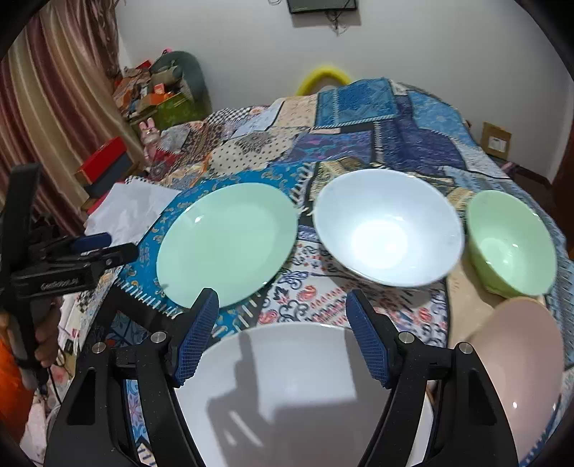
Operator: Farther one, pixel (227, 63) or pixel (236, 369)?
Robot: Pixel (227, 63).
Operator: distance from camera to pixel (131, 269), in inches?
Robot: 10.3 inches.
Operator: Is it more than 20 inches from the camera to pixel (150, 243)? Yes or no?
Robot: No.
Operator: How far does the camera sit from pixel (182, 184), in inches?
Robot: 26.1 inches.
Operator: What's the camera's distance to pixel (268, 208), in inches?
Robot: 10.7 inches.
Operator: Report the depth value at pixel (332, 210). Report lengths in inches.
Robot: 8.3 inches.
Operator: Q: distance between pixel (332, 210) and pixel (131, 269), in inches?
Robot: 10.9 inches.
